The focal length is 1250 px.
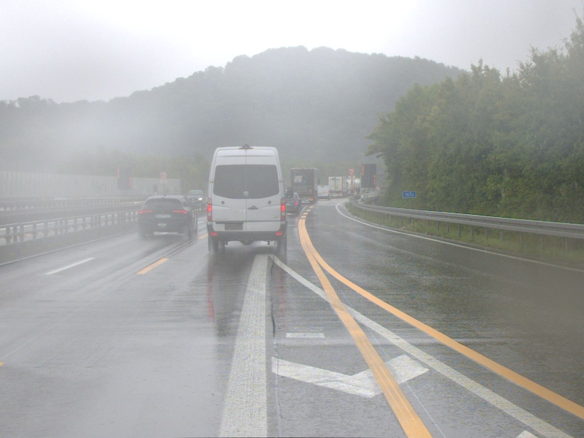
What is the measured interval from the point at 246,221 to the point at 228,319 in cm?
237

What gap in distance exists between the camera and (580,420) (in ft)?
28.2

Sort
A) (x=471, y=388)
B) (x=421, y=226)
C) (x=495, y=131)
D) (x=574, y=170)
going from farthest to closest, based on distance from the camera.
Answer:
(x=495, y=131) > (x=421, y=226) > (x=574, y=170) > (x=471, y=388)

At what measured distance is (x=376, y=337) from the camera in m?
12.9

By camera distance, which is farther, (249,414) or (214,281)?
(214,281)

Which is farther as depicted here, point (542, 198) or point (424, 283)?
point (424, 283)

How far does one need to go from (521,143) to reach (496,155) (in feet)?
8.87

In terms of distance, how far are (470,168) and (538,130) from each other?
13828mm

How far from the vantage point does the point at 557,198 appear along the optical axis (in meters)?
41.6

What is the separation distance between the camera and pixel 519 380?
10254 millimetres

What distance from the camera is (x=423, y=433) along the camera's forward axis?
26.4 ft

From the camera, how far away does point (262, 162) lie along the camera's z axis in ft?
98.3

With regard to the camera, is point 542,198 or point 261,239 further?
point 542,198

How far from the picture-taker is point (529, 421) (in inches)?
331

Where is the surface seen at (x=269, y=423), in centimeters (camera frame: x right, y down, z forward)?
(-15, 134, 825)

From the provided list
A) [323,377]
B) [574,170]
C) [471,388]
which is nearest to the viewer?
[471,388]

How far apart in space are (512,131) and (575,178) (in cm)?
1187

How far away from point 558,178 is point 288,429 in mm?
34621

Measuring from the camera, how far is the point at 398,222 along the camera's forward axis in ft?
183

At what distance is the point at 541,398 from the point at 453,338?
3.77m

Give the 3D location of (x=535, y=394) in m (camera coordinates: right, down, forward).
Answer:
(1.86, 1.33, 9.57)

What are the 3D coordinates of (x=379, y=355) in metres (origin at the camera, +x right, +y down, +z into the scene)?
(0.82, 1.28, 11.83)

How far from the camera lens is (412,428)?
8.25 m
